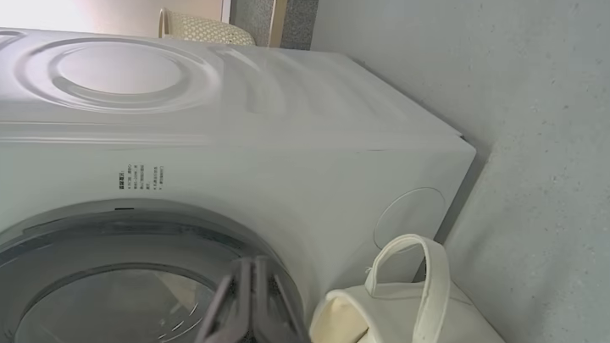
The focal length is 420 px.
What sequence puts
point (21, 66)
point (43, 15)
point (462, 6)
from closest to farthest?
point (21, 66) < point (462, 6) < point (43, 15)

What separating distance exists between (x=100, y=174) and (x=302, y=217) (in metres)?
0.244

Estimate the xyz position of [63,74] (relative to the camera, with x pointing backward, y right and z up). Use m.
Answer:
(-0.492, -0.299, 0.120)

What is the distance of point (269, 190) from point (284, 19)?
27.43 inches

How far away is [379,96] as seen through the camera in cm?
70.0

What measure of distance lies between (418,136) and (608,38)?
0.698ft

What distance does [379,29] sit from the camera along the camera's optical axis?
85.1 centimetres

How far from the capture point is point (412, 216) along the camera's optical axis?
1.973 feet

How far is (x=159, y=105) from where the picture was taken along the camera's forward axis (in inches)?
18.93

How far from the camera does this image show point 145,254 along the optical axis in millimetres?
446

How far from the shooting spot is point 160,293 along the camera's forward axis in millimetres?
677

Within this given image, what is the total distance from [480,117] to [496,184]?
0.099 metres

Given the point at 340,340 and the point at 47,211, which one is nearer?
the point at 47,211

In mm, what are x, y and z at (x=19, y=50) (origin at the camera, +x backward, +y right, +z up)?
(-538, -389, 168)

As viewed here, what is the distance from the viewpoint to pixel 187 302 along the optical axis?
68.2 cm

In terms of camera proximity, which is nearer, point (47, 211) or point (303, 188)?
point (47, 211)

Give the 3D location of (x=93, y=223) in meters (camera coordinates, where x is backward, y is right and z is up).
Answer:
(-0.392, -0.212, -0.051)

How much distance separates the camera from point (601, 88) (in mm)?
466

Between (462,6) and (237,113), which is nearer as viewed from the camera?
(237,113)

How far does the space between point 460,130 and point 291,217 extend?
0.978 feet

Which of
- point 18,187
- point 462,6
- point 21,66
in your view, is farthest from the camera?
point 462,6

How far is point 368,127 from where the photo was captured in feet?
1.837

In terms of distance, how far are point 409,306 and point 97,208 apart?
1.244 feet
